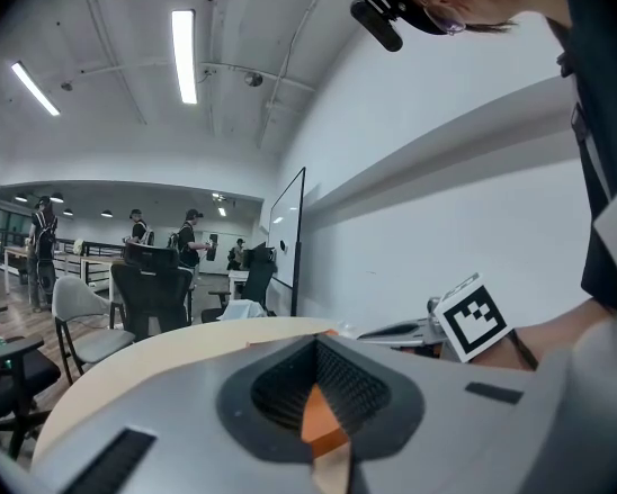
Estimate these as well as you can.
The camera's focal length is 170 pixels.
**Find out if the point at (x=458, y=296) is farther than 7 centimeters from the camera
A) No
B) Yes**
B

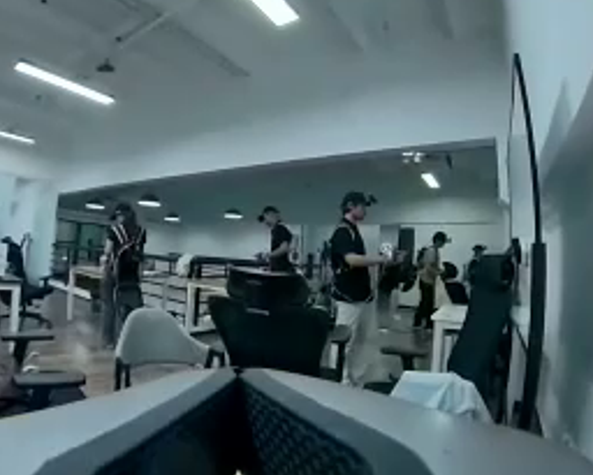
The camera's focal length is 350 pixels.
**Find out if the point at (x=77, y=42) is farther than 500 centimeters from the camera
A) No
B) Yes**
A

